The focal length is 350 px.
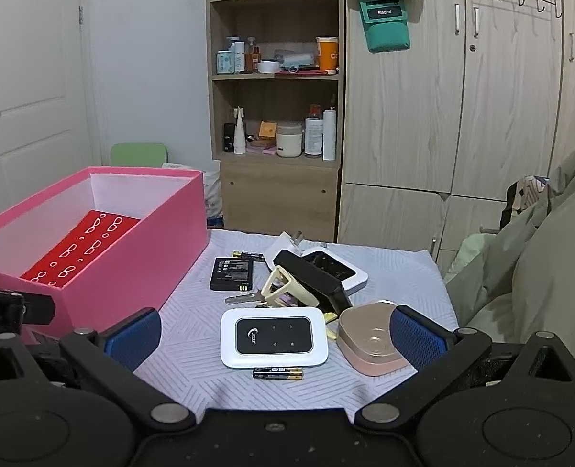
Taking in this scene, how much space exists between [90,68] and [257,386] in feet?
6.411

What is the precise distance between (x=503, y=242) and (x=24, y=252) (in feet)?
2.216

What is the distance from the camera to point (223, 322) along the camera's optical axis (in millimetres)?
323

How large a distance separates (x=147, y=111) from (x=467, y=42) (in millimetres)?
1497

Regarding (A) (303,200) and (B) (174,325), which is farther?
(A) (303,200)

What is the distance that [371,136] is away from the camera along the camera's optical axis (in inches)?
44.47

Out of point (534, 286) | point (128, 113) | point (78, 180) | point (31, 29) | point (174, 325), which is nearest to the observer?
point (534, 286)

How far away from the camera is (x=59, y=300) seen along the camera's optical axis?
21.7cm

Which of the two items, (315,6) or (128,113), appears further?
(128,113)

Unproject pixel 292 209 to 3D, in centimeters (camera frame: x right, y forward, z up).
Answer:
(1.7, 134.3, 9.0)

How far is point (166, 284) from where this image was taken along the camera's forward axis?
1.239ft

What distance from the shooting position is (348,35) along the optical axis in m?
0.997

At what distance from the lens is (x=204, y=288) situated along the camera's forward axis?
41.2cm

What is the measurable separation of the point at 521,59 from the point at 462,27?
22.7 cm

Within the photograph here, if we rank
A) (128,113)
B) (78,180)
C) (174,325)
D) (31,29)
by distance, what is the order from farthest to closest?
1. (128,113)
2. (31,29)
3. (78,180)
4. (174,325)

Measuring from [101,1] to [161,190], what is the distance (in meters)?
1.675

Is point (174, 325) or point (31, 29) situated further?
point (31, 29)

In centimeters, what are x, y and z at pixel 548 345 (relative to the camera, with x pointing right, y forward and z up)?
(6.9, 7.2, -3.0)

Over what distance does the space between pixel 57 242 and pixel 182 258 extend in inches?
8.06

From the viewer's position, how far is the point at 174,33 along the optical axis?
144.1 cm

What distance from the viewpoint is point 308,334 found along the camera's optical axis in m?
0.321

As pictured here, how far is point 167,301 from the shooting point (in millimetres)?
385

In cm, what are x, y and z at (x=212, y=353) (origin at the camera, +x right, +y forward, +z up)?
(-7.0, 32.1, -11.5)
